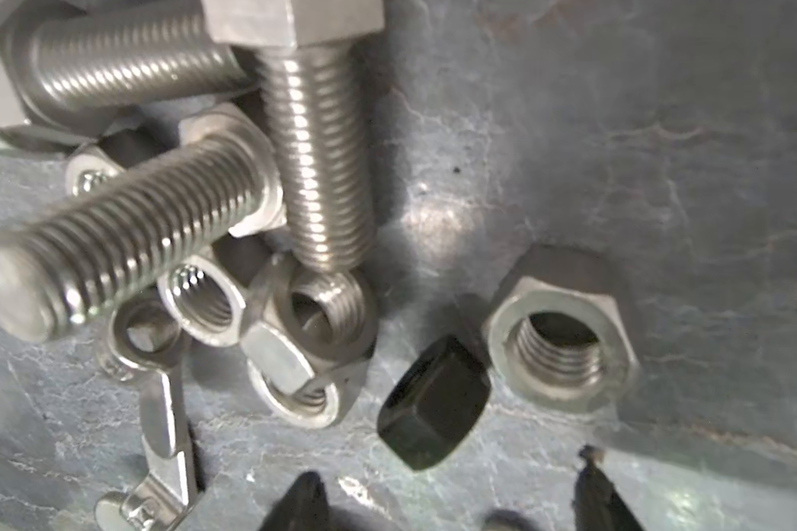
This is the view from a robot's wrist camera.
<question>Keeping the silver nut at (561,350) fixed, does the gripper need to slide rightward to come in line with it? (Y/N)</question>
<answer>Y</answer>
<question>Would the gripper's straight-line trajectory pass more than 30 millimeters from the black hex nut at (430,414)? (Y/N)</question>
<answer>N</answer>
